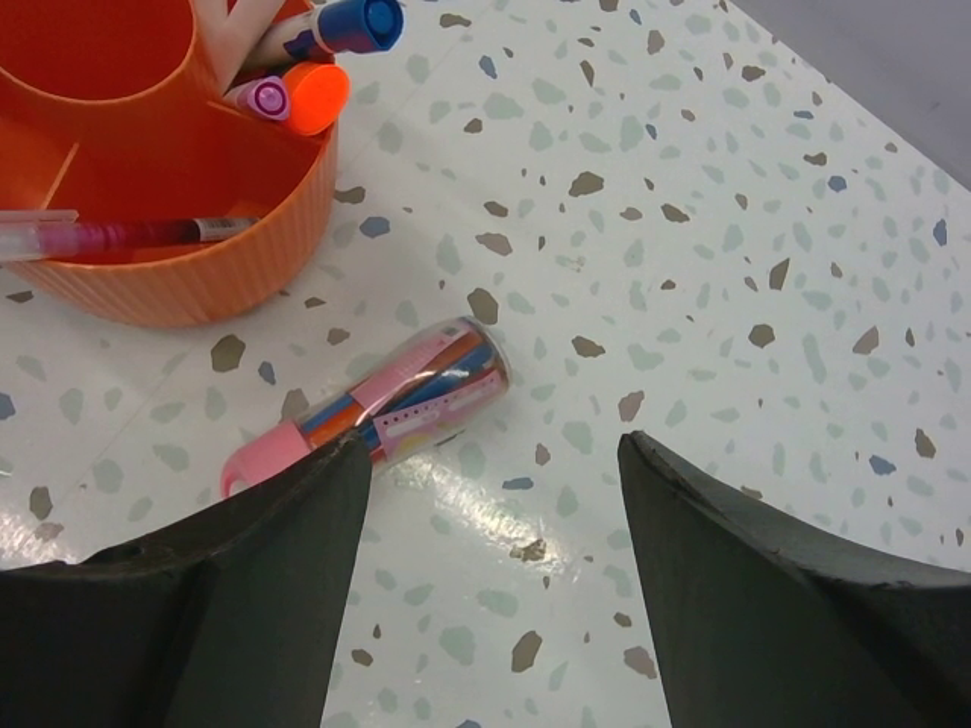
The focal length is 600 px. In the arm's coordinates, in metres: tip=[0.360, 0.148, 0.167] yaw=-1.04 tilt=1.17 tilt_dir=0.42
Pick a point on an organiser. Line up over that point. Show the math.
Organiser: at (116, 132)
Going straight down, the gripper lands at: (418, 492)
Error right in the picture: about -0.114 m
Error up in the picture: about 0.102 m
Picture right, in the arm's axes = (cos(yaw), sin(yaw)) = (cos(-1.04), sin(-1.04)) = (0.506, -0.862)
Picture up, in the arm's axes = (-sin(yaw), cos(yaw)) = (0.862, 0.506)
Move = error right * picture right + error up * picture up = -0.114 * (0.506, -0.862) + 0.102 * (0.862, 0.506) = (0.030, 0.150) m
Goal = tip + move = (0.360, 0.148) + (0.030, 0.150) = (0.390, 0.298) m
Length of the move = sqrt(0.030^2 + 0.150^2) = 0.153 m
Already lined up (within 0.02 m)? 0.153 >= 0.02, so no
